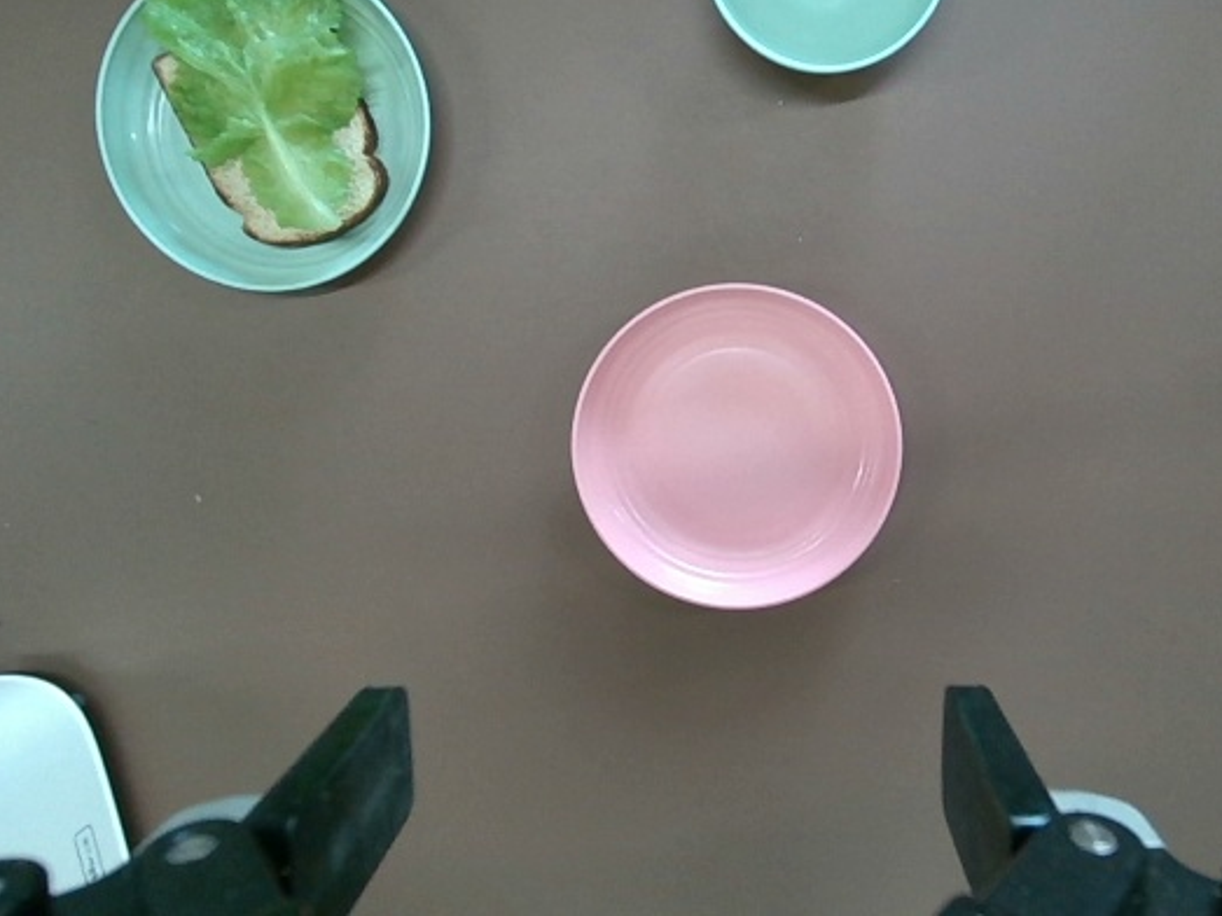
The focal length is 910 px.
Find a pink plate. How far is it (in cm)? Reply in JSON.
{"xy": [737, 424], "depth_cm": 56.6}
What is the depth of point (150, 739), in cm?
59.5
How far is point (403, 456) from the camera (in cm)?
57.4
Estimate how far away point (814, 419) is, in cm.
56.4
